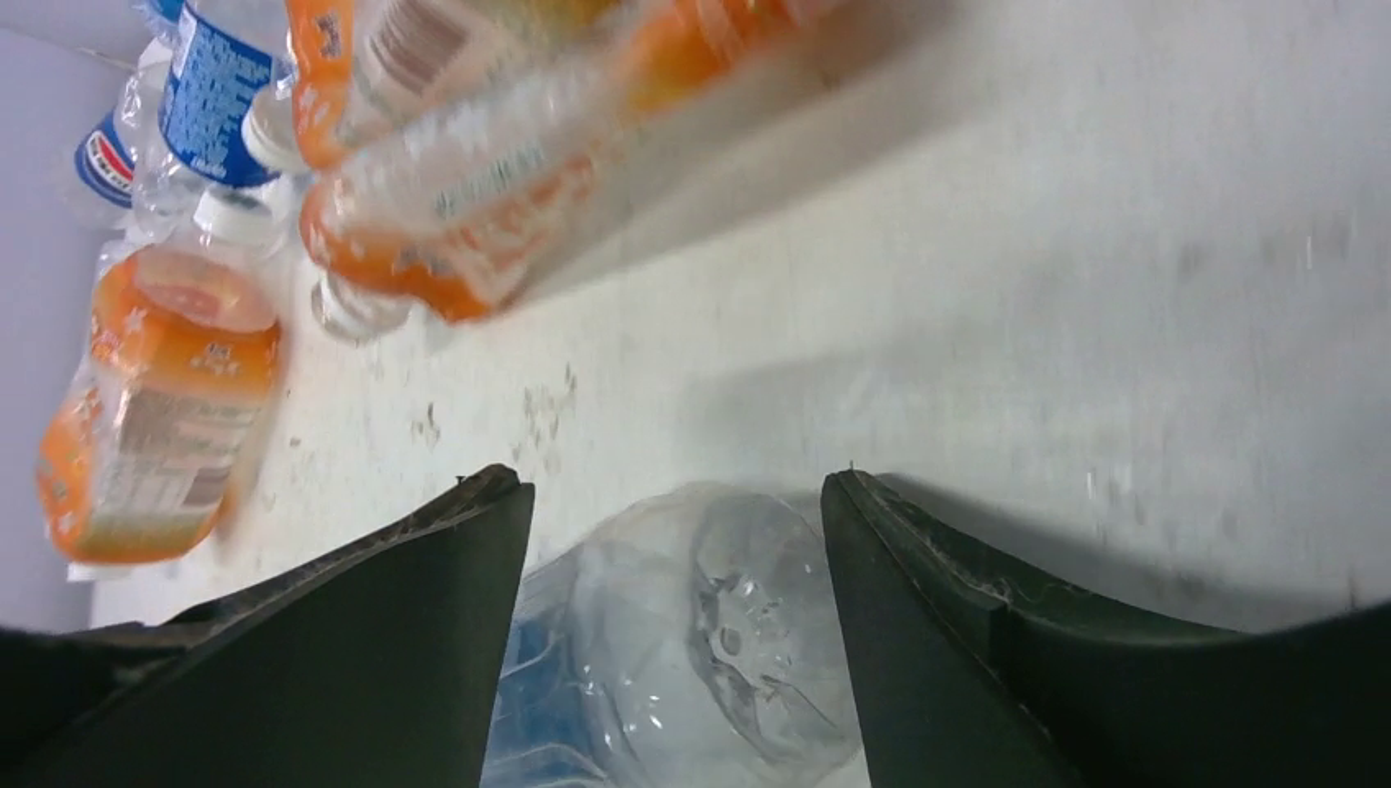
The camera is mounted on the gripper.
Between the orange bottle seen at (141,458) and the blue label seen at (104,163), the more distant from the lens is the blue label.
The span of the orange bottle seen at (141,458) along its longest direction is 8 in.
